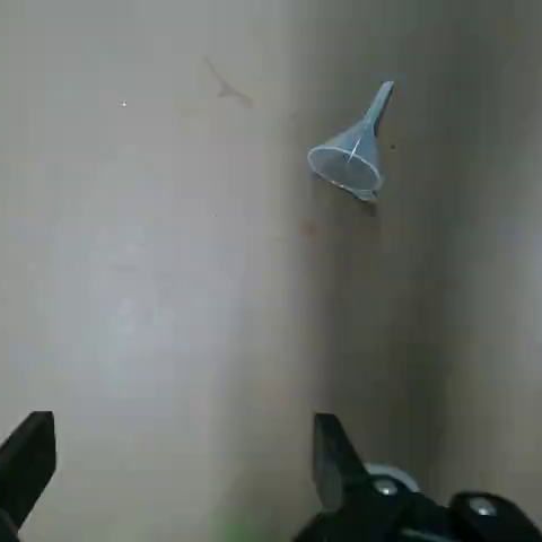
The distance from the camera to the funnel is 52 cm.
The end effector points straight at the funnel after shifting 17 cm to the right and 14 cm up.
